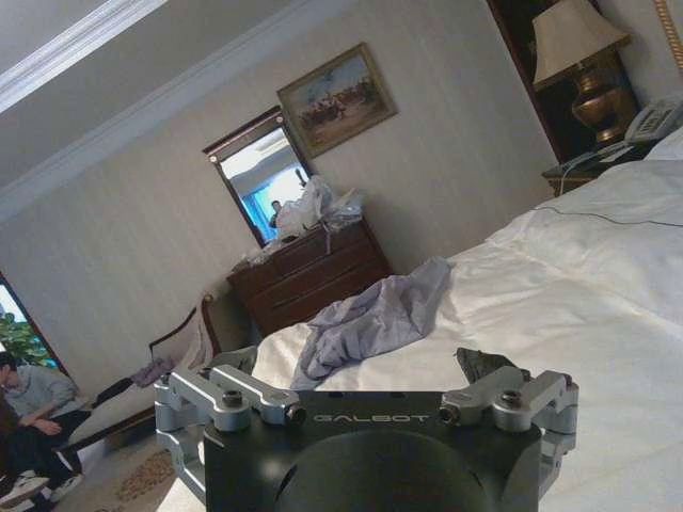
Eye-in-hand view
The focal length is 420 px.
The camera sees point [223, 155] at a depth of 3.53 m.
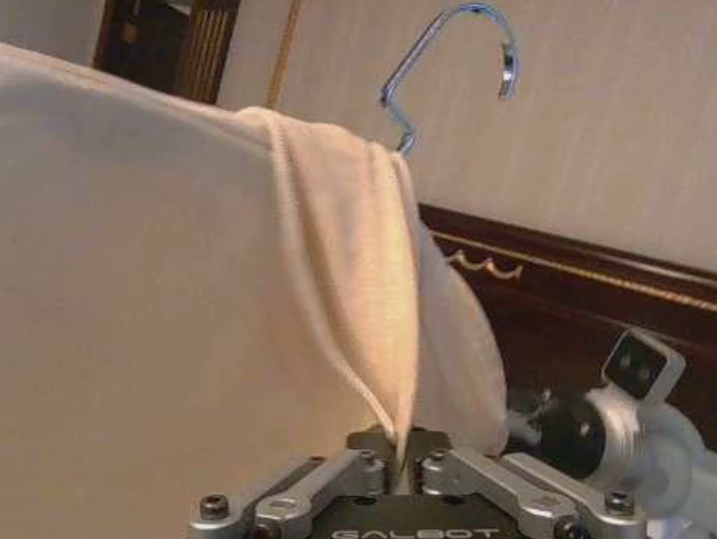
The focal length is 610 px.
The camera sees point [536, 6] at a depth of 1.98 m.
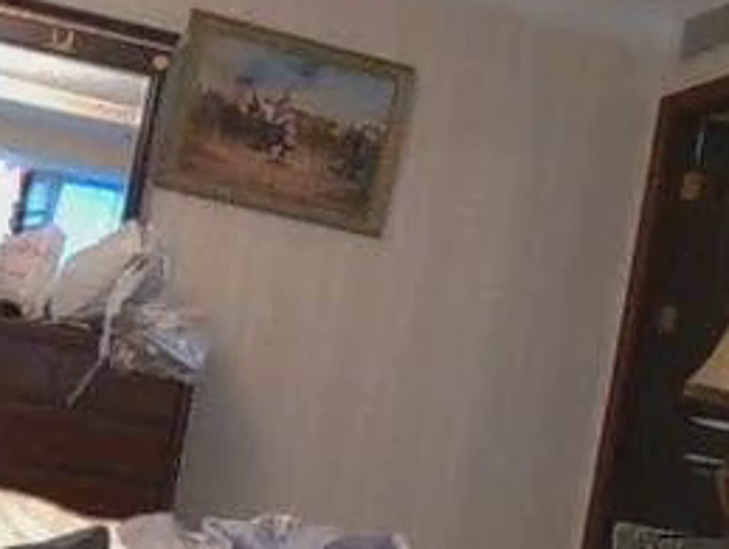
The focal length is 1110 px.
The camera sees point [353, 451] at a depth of 3.91 m.
